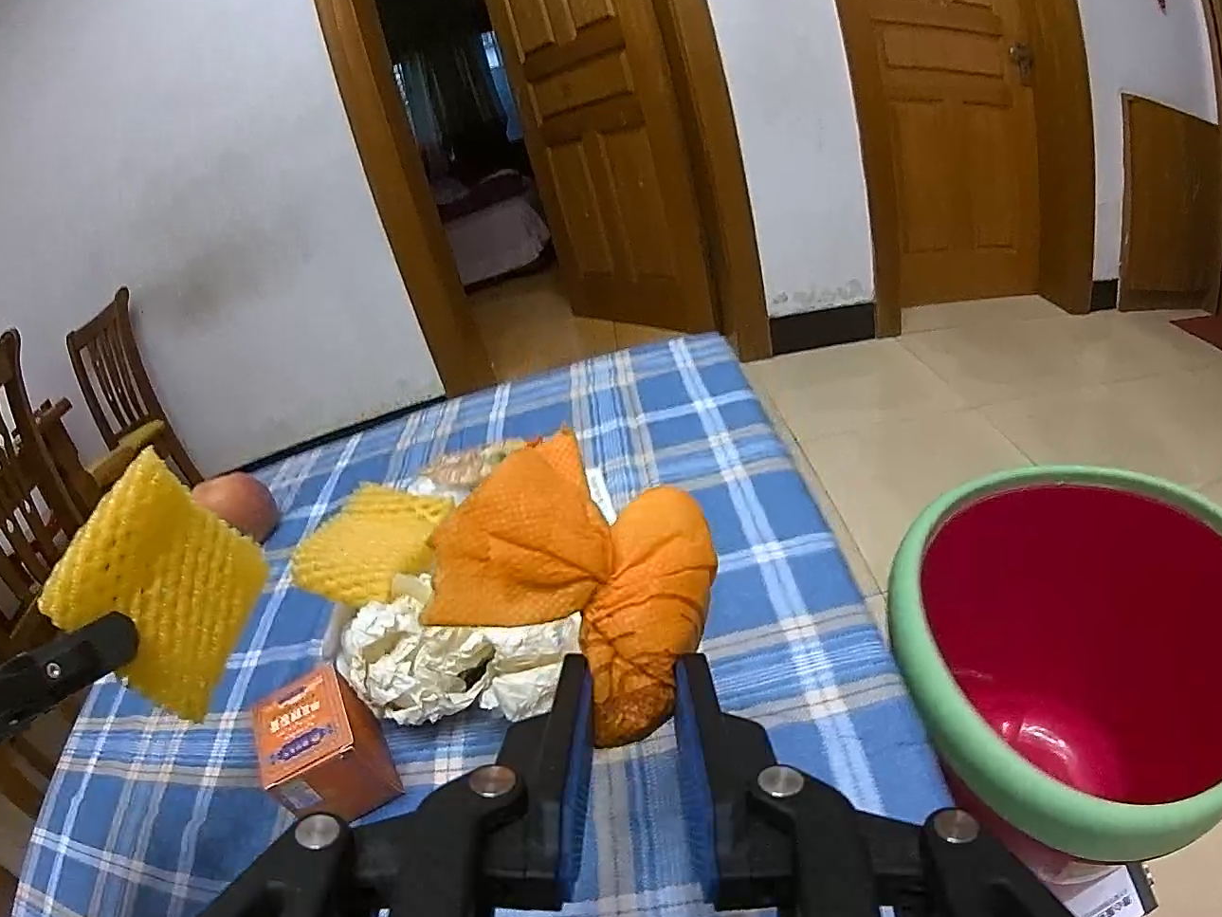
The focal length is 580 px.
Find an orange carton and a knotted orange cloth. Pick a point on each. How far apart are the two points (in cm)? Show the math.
Orange carton: at (320, 744), depth ≈ 18.3 cm
Knotted orange cloth: at (525, 552), depth ≈ 11.3 cm
Gap across the image ≈ 12.1 cm
Depth gap = 18.3 − 11.3 = 7.0 cm
Total distance = √(gap across the image² + depth gap²) = √(12.1² + 7.0²) = 14.0 cm
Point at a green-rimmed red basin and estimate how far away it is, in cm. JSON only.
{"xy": [1094, 637], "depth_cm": 32.2}
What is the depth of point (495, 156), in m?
3.225
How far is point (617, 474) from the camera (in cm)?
34.7
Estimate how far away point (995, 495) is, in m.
0.303
